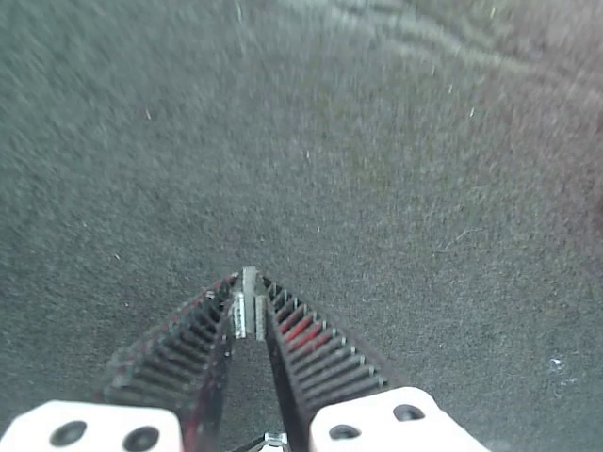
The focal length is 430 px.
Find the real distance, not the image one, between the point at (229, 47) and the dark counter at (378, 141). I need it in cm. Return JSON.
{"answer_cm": 6.2}
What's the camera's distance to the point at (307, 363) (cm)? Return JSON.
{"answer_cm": 9.2}
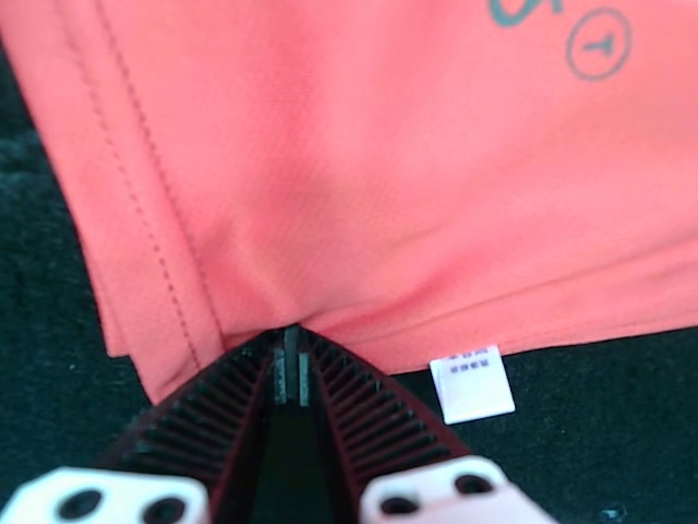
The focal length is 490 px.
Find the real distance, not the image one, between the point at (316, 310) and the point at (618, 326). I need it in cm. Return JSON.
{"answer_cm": 8.1}
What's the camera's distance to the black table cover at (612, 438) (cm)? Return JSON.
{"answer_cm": 14.8}
